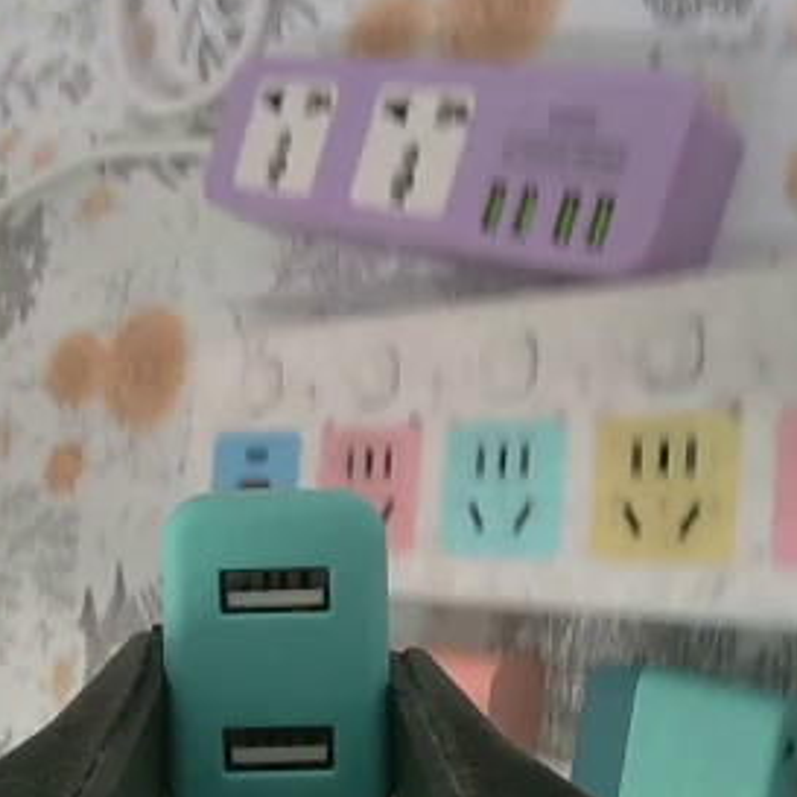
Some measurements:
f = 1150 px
Is the purple socket strip at x=594, y=173 small enough across to fit a 100 mm opening? Yes or no? Answer: yes
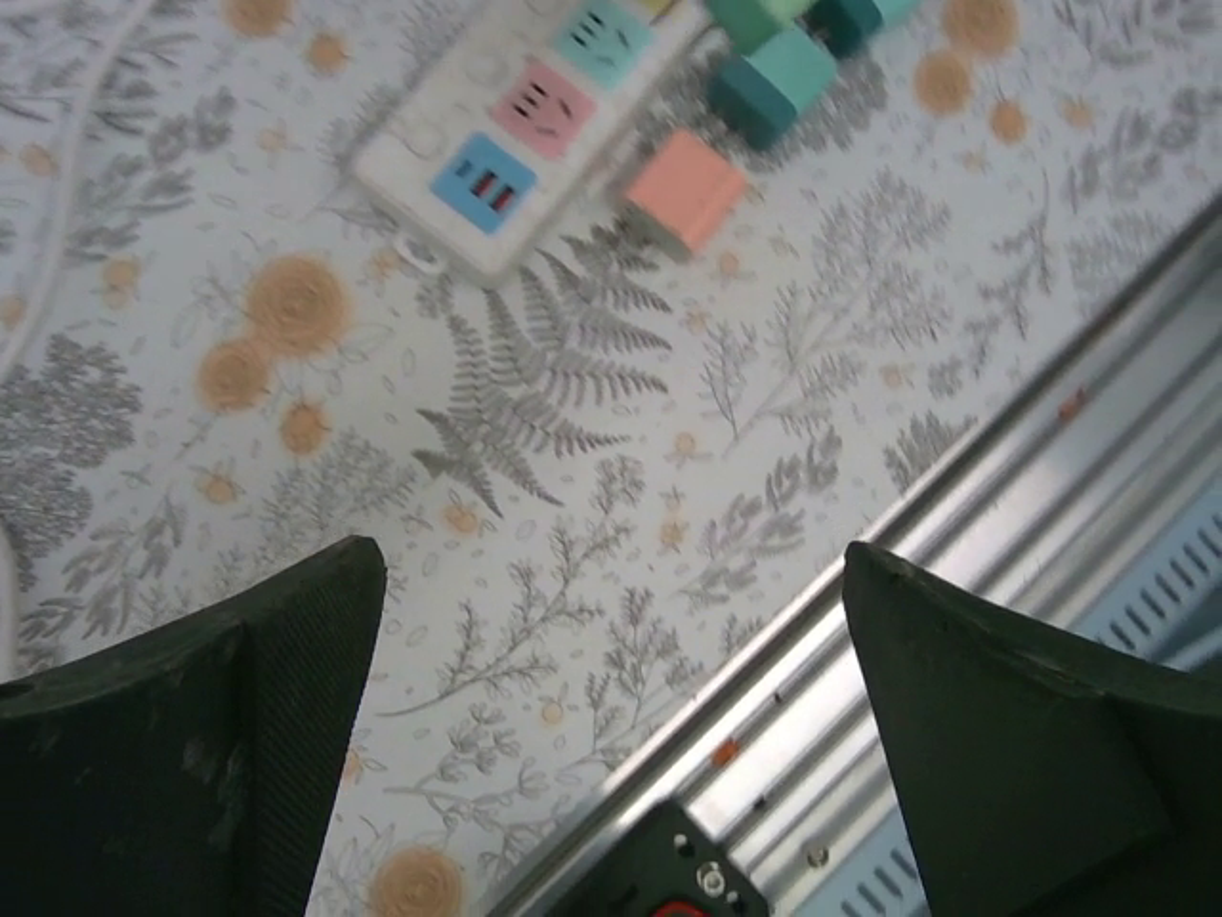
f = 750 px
Is the teal plug at x=760, y=94 small enough across to fit a 19 mm opening? Yes or no? Answer: no
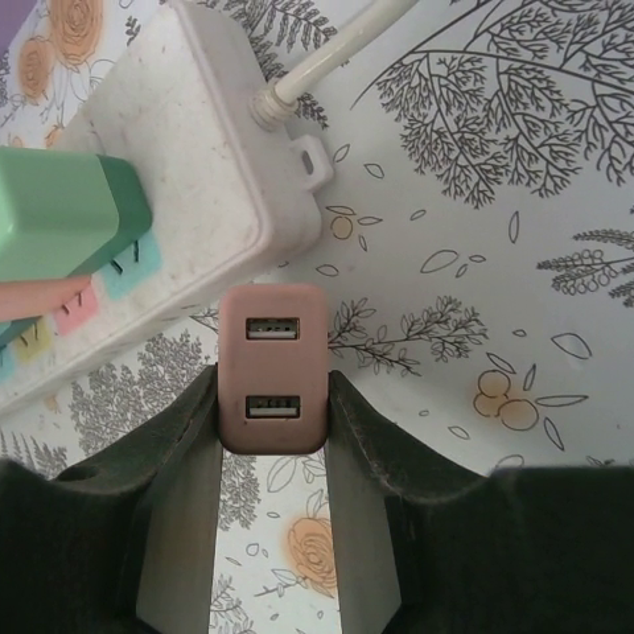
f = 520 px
Is the pink plug at x=274, y=324 small enough across to fit a 10 mm opening? Yes or no? Answer: no
